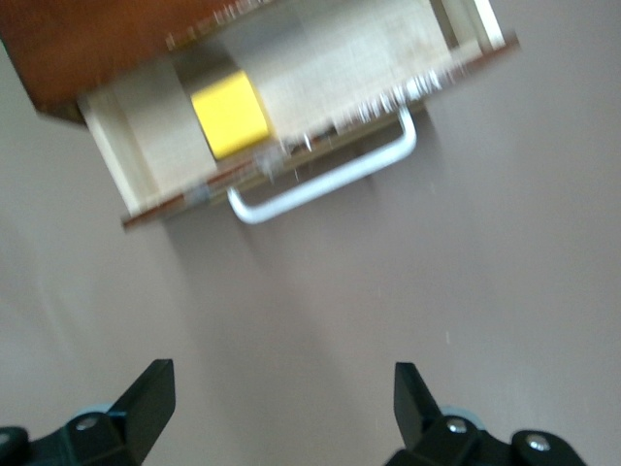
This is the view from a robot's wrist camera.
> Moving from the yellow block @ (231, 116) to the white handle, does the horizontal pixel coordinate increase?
yes
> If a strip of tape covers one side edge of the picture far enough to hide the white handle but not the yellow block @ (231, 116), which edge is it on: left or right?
right
